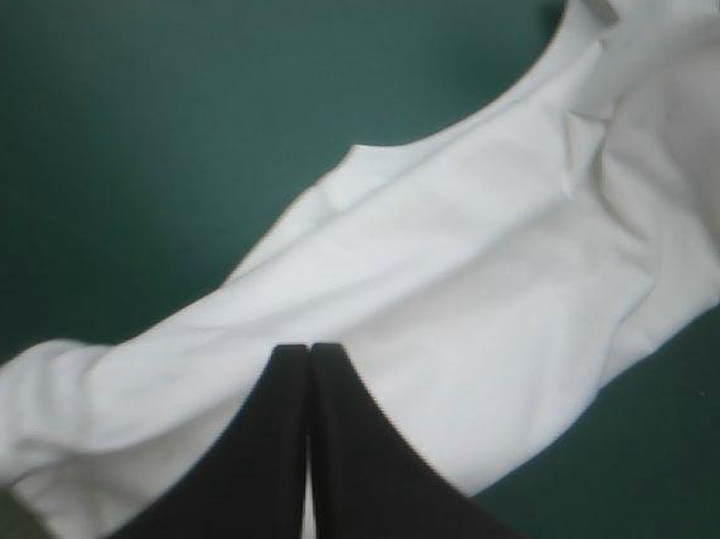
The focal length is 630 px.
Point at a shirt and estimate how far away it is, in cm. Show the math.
Position in the image: (453, 279)
Edge pixels: (322, 178), (518, 464)
Size in the image = sqrt((518 - 322)^2 + (464 - 178)^2) = 347 px
Actual size ≈ 14.8 cm
Distance from the camera = focal length * actual size / size in the image = 630 * 14.8 / 347 = 26.9 cm
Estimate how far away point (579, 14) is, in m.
0.289
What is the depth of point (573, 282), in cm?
28.1
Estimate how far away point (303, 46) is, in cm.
28.2
